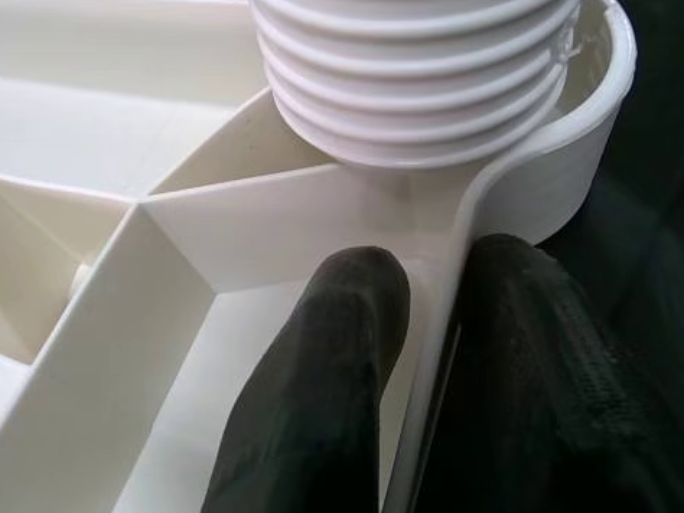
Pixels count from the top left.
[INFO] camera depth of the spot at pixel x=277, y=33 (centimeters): 8.0
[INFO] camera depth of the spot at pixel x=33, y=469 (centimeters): 10.9
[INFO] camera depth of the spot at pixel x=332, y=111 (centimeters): 8.5
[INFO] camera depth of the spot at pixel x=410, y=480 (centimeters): 7.6
